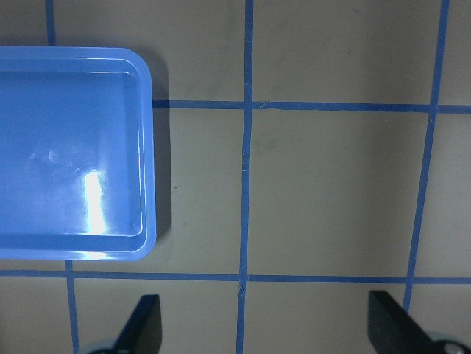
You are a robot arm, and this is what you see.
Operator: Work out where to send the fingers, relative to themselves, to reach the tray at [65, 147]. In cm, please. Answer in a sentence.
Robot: In the tool frame, the tray at [65, 147] is offset from the fingertips by 23.8 centimeters to the left, 6.9 centimeters up and 29.4 centimeters forward.
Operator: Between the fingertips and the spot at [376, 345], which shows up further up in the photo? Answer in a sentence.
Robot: The fingertips are further up in the photo.
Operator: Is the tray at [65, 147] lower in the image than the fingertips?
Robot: No.
